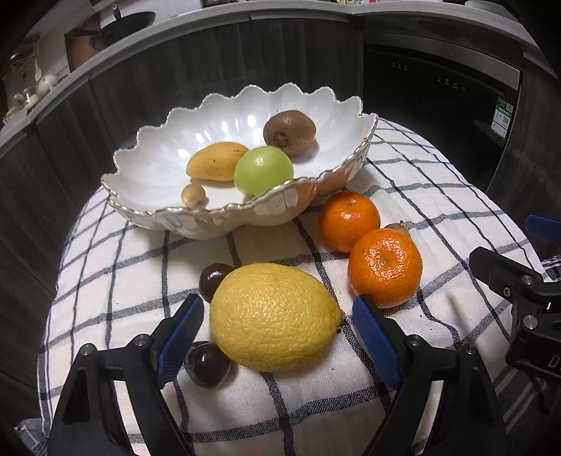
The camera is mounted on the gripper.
### Give a pixel on the white scalloped bowl, and its distance along the optical axis in meters.
(154,164), 0.23m

### From the viewpoint of this shot, is the small brown fruit @ (193,195) under 0.1m away? Reply YES or NO.
NO

### Can the camera see the checked cloth right now? Reply YES or NO.
YES

### Point to the yellow lemon, then give the depth in meters.
(275,315), 0.08m

